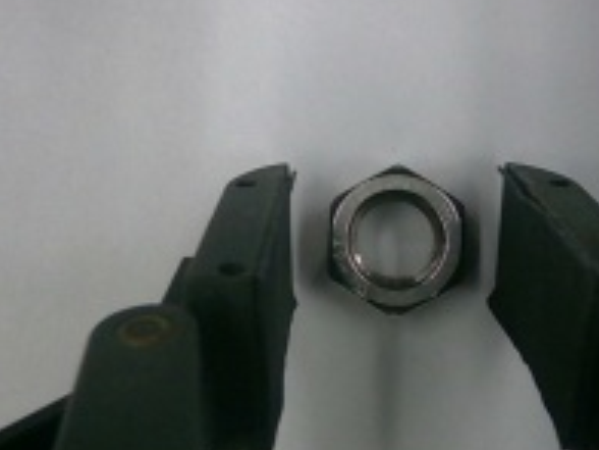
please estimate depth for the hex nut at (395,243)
around 0.111 m
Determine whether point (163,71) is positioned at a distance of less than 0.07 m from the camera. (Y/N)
N
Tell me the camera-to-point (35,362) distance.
around 0.122 m
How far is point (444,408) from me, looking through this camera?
around 0.114 m
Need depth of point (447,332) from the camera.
around 0.113 m
